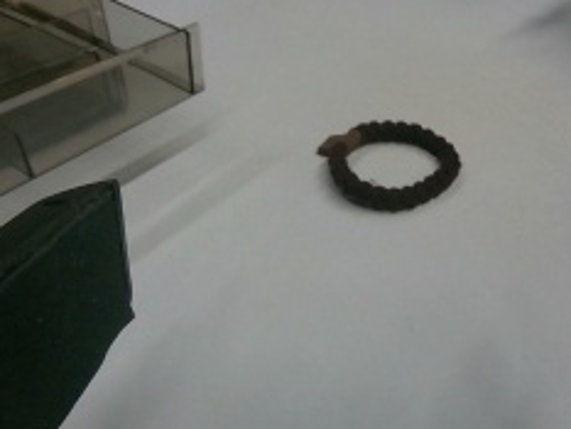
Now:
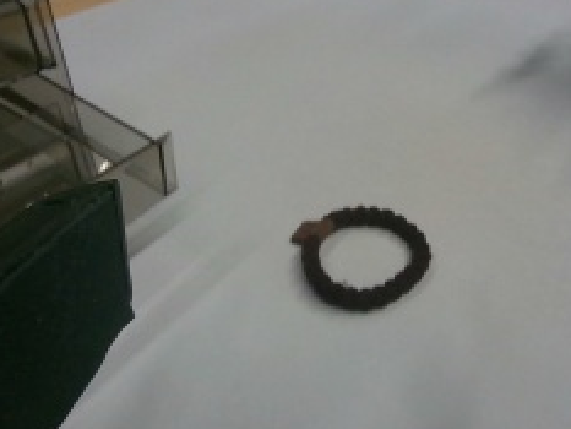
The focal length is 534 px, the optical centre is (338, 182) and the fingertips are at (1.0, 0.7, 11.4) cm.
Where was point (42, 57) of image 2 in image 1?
out of view
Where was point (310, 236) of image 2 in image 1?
[337, 143]
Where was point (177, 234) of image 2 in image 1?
[202, 145]
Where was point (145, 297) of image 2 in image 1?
[168, 199]
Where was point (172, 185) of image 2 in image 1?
[199, 85]
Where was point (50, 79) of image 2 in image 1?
out of view
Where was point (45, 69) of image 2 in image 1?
out of view
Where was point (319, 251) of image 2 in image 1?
[346, 159]
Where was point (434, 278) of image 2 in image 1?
[464, 184]
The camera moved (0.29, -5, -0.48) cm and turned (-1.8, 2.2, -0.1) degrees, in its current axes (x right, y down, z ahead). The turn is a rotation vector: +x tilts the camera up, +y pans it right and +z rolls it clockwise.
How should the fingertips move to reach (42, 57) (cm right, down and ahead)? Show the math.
Match in image 1: out of view, so can't triangulate
Depth by eye ≈ 22.1 cm
Right of the camera = (x - centre x) × depth / focal length = (42 - 338) × 22.1 / 534 = -12.3 cm
Down from the camera = (y - centre y) × depth / focal length = (57 - 182) × 22.1 / 534 = -5.2 cm
From the fingertips = (right, down, depth) - fingertips = (-12.3, -5.2, 22.1) - (1.0, 0.7, 11.4) = (-13.3, -5.9, 10.7) cm
Between the fingers? no
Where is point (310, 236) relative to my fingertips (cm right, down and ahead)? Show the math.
Match in image 1: (337, 143)
Lens distortion: small
Corrected for the turn = (337, 143) rotated by (1.8, -2.2, 0.1) degrees = (317, 126)
Disparity in y = 126 - 236 = -110 px
Pixels from centre = 126 - 182 = -56 px
Depth = (focal length × move down - pixels from centre × move ahead) / disparity = (534 × (-5) - (-56) × (-0.48)) / (-110) = (-2670 - 26.88) / (-110) = -2696.88 / (-110) = 24.5 cm
Right of the camera = (x - centre x) × depth / focal length = (310 - 338) × 24.5 / 534 = -1.3 cm
Down from the camera = (y - centre y) × depth / focal length = (236 - 182) × 24.5 / 534 = 2.5 cm
From the fingertips = (right, down, depth) - fingertips = (-1.3, 2.5, 24.5) - (1.0, 0.7, 11.4) = (-2.3, 1.8, 13.1) cm
Between the fingers? no
